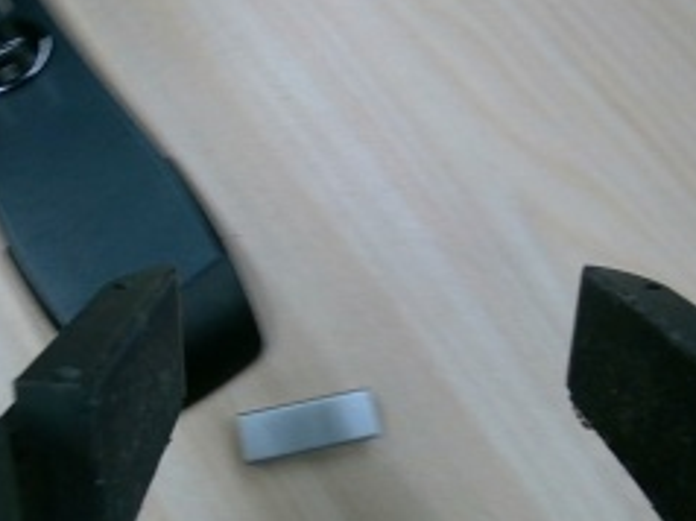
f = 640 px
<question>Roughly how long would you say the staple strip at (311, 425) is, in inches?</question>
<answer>1.4</answer>
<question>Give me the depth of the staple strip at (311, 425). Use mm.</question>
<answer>160</answer>
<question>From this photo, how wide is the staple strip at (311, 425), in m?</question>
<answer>0.011</answer>
